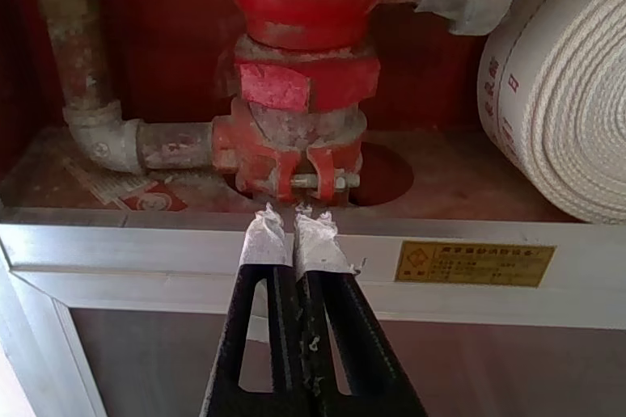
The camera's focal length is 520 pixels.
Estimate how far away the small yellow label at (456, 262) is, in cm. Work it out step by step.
True size ≈ 9.3 cm
Edge pixels: (399, 260), (546, 267)
Apparent size = √((546 - 399)² + (267 - 260)²) = 147 px
Distance from the camera = focal length × true size / apparent size = 520 × 9.3 / 147 = 32.9 cm
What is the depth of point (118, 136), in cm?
38.0
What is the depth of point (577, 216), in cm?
33.7
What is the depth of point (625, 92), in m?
0.296
